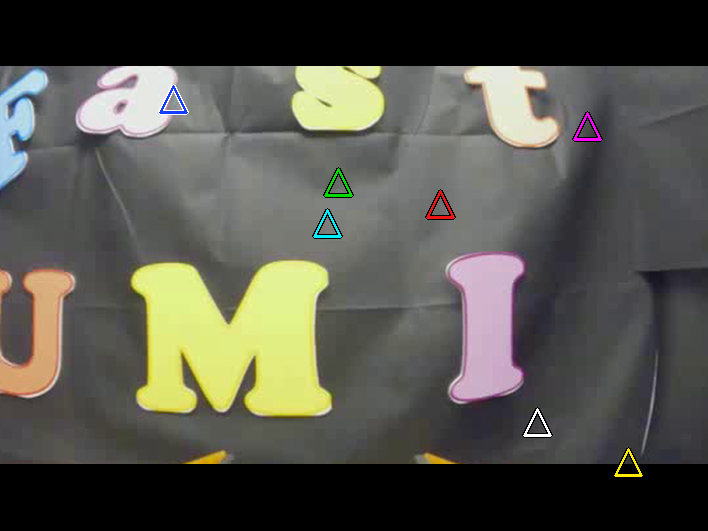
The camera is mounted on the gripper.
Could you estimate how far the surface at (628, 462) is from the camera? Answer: ~75.7 cm
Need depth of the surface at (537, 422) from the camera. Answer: ~75.9 cm
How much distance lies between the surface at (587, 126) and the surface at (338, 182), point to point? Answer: ~69.6 cm
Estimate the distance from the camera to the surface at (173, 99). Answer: ~80.7 cm
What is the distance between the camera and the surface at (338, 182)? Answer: ~82.2 cm
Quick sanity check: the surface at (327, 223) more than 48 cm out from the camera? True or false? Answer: true
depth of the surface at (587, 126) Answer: ~92.8 cm
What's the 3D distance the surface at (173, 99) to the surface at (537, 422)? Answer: ~111.9 cm
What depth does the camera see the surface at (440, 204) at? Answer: ~84.0 cm
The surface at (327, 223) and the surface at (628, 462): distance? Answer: ~97.6 cm
